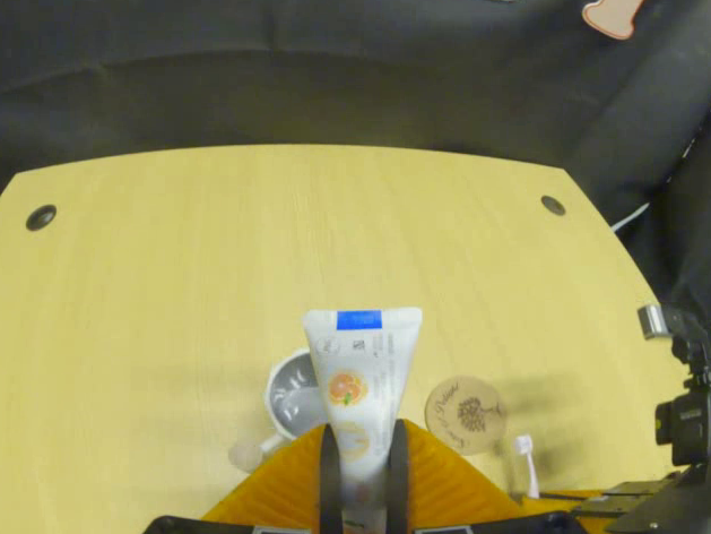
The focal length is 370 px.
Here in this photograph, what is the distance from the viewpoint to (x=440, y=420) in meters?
0.364

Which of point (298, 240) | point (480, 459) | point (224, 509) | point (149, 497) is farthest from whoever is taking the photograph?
point (298, 240)

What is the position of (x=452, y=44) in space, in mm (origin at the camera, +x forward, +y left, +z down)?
(514, -169, -452)

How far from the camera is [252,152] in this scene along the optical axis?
2.060 feet

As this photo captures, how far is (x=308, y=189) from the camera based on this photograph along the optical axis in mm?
582

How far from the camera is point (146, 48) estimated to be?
1.443 ft

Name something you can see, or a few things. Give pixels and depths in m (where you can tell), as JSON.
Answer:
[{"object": "toothpaste tube", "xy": [360, 377], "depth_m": 0.126}, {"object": "white cup", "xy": [293, 404]}]

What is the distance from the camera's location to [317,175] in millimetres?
609

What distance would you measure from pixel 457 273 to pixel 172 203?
1.495ft

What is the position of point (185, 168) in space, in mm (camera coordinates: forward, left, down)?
(572, 301, -202)

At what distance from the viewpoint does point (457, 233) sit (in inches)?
22.60

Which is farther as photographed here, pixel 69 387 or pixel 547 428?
pixel 547 428

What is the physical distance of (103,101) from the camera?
498mm

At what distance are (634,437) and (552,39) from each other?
80.0cm

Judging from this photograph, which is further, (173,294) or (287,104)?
(287,104)

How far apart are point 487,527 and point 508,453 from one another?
14.34 inches

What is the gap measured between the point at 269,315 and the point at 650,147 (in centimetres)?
89.5

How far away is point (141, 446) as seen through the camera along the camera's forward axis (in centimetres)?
28.3
